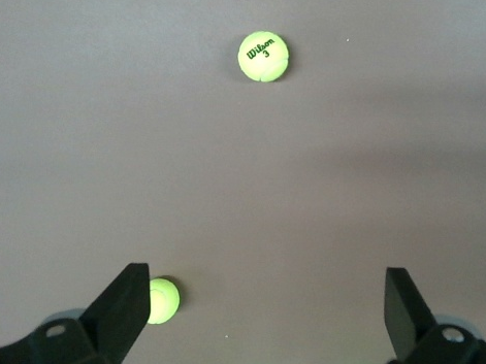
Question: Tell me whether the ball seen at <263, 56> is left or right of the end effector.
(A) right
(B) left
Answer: (B) left

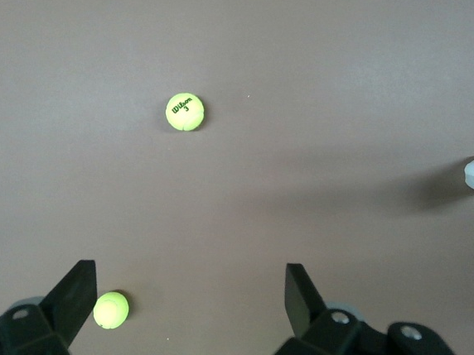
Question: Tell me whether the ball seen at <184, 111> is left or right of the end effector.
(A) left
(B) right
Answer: (A) left

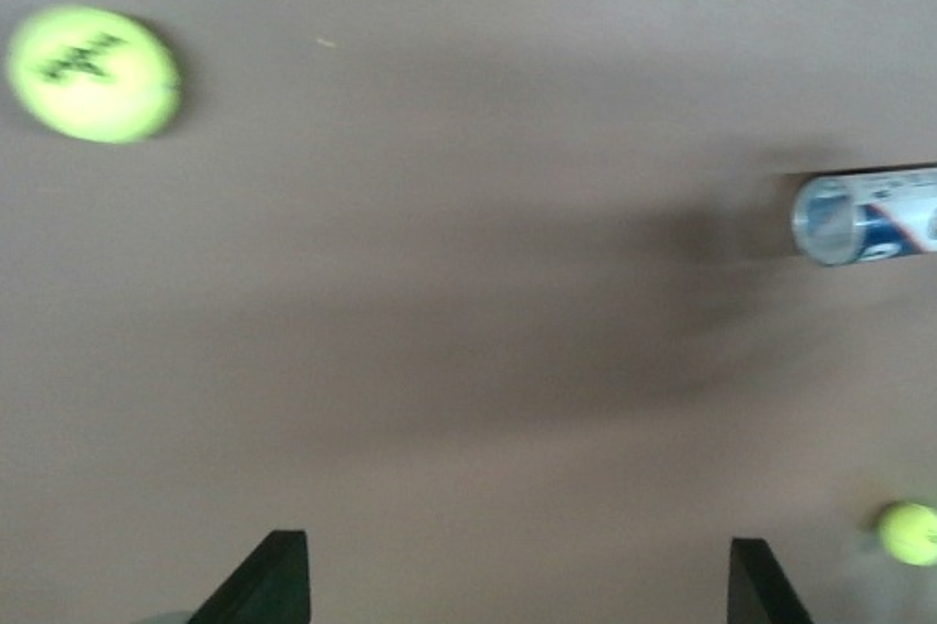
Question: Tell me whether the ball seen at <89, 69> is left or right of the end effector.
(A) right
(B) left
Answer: (B) left

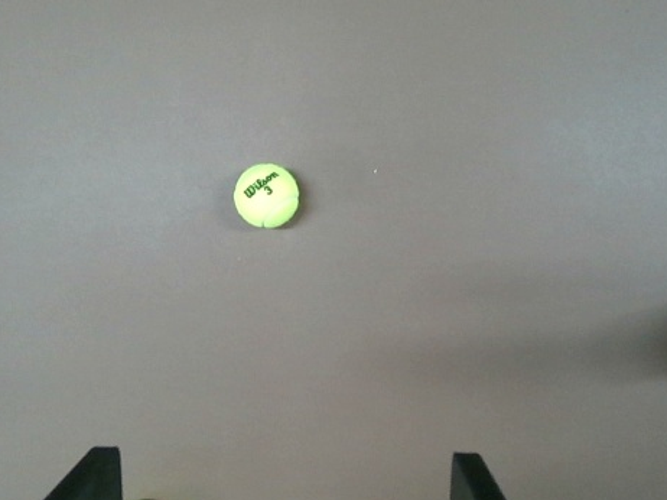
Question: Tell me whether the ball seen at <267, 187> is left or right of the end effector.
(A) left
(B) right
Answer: (A) left

